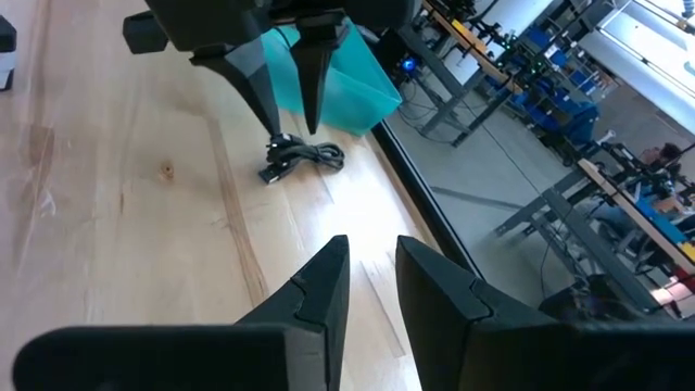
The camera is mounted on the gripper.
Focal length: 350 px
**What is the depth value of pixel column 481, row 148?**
Somewhere near 405.2 cm.

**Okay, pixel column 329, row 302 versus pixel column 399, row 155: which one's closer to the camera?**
Pixel column 329, row 302 is nearer.

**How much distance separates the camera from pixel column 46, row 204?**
About 17.8 cm.

